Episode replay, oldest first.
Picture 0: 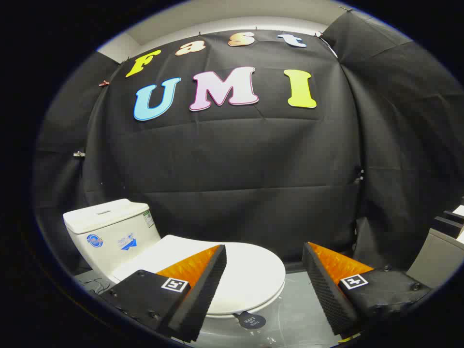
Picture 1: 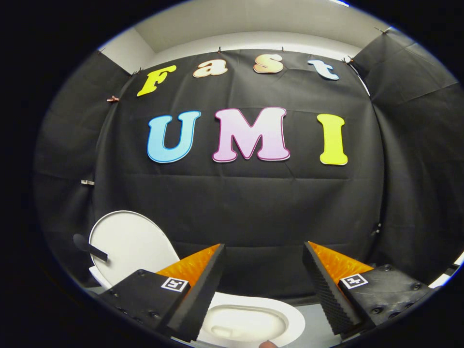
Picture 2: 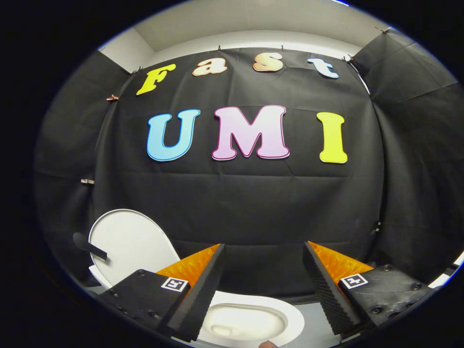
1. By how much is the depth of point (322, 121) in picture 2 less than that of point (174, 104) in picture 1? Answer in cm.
15.5 cm
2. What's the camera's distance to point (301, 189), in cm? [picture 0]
Approximately 69.7 cm
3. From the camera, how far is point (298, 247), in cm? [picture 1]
Approximately 62.1 cm
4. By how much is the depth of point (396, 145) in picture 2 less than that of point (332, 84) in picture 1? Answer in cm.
20.1 cm
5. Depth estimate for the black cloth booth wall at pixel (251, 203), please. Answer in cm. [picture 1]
Approximately 67.9 cm
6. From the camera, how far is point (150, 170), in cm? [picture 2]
Approximately 77.1 cm
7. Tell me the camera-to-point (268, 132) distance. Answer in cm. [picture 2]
Approximately 70.0 cm
